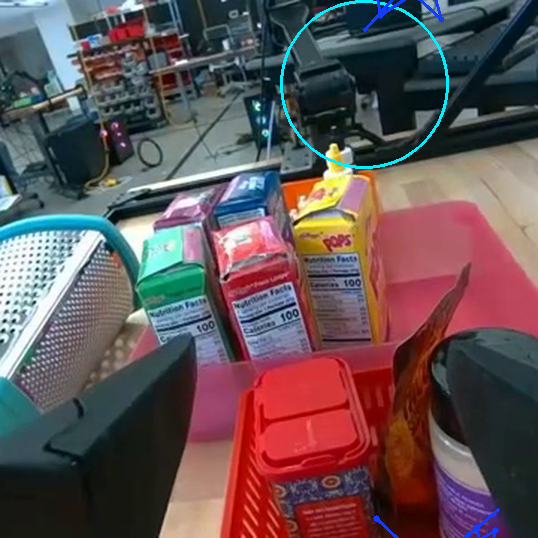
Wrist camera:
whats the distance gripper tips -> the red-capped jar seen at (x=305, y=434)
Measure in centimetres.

Close to 9.8 cm.

